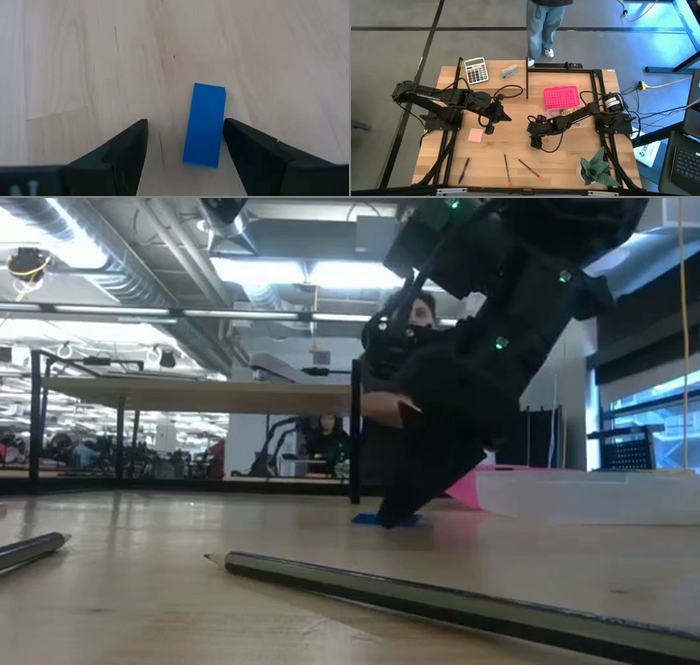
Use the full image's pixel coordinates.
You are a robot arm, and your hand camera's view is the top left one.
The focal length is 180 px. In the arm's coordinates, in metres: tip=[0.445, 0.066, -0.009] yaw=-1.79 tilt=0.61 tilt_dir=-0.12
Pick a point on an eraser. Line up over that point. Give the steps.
Eraser: at (204, 124)
Going straight down, the gripper lands at: (190, 128)
Gap right in the picture ≈ 0.009 m
Gap up in the picture ≈ 0.001 m
Picture right, in the arm's axes = (cos(yaw), sin(yaw)) = (cos(-1.79), sin(-1.79)) = (-0.217, -0.976)
Picture up, in the arm's axes = (-sin(yaw), cos(yaw)) = (0.976, -0.217)
Move = gap right × picture right + gap up × picture up = 0.009 × (-0.217, -0.976) + 0.001 × (0.976, -0.217) = (-0.001, -0.009) m
Target = tip + move = (0.445, 0.066) + (-0.001, -0.009) = (0.444, 0.057) m
Distance to move = √((-0.001)² + (-0.009)²) = 0.009 m
Already lined up (within 0.02 m)? 0.009 < 0.02, so yes
